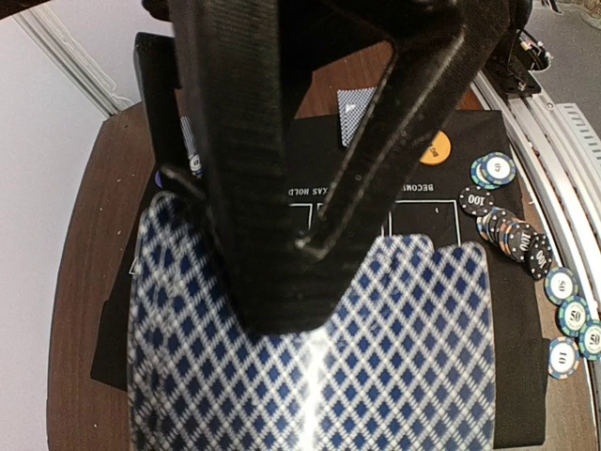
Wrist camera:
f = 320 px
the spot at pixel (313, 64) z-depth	4.2 inches
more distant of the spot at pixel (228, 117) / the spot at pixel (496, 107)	the spot at pixel (496, 107)
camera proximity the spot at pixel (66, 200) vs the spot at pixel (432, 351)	the spot at pixel (432, 351)
